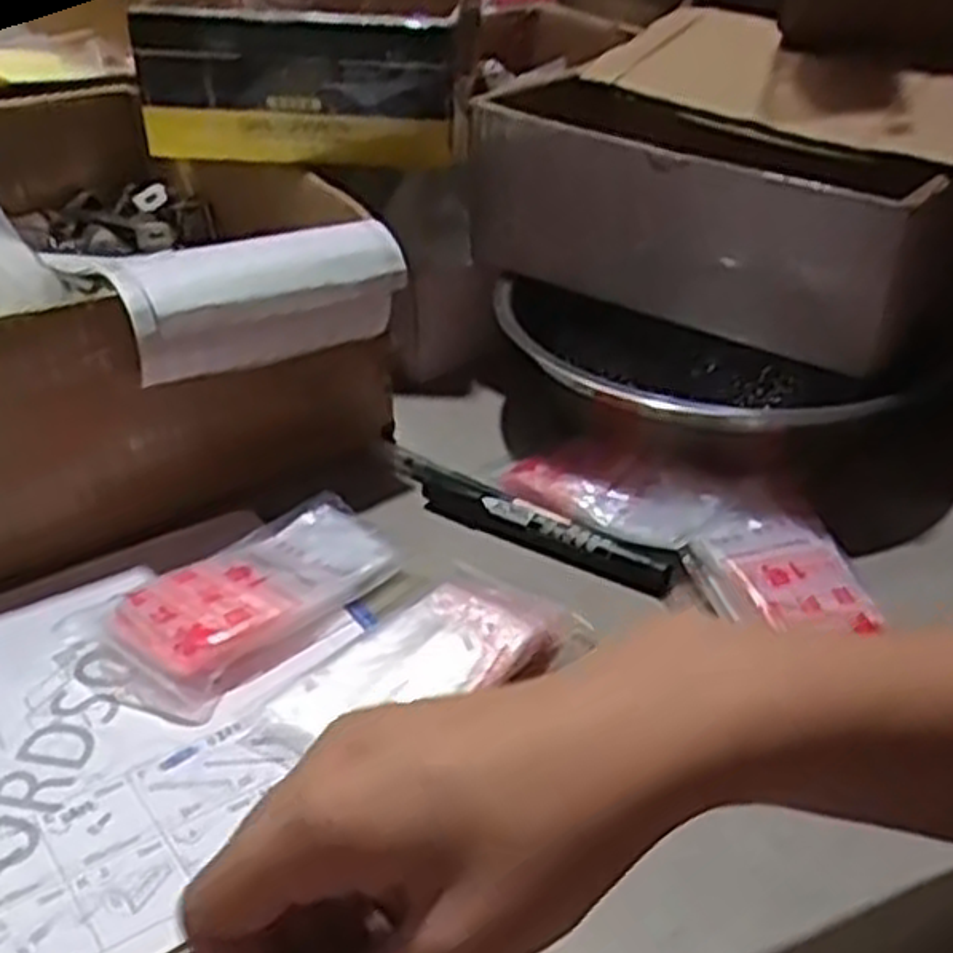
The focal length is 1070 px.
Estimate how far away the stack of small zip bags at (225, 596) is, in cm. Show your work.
Endpoints: (111, 697), (361, 520)
Physical size ≈ 13.2 cm
Apparent size = √((361 − 111)² + (697 − 520)²) = 306 px
Depth = focal length × physical size ÷ apparent size = 1070 × 13.2 ÷ 306 = 46.2 cm
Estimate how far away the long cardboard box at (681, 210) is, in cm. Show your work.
Endpoints: (472, 158), (896, 271)
Physical size ≈ 23.3 cm
Apparent size = √((896 − 472)² + (271 − 158)²) = 439 px
Depth = focal length × physical size ÷ apparent size = 1070 × 23.3 ÷ 439 = 56.8 cm
